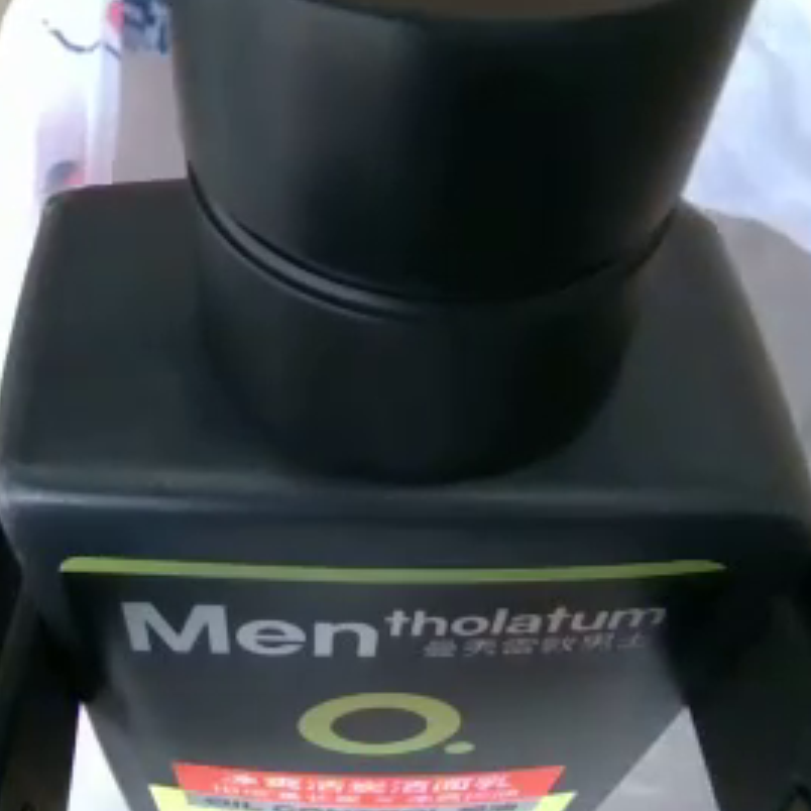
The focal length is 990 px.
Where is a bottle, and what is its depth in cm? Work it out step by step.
Pixel: (397, 482)
Edges: (0, 404), (761, 350)
Apparent size = √((761 - 0)² + (404 - 350)²) = 763 px
True size ≈ 6.6 cm
Distance from the camera = focal length · true size / apparent size = 990 · 6.6 / 763 = 8.6 cm
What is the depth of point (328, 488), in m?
0.078
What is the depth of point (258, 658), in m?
0.094
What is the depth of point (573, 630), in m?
0.090
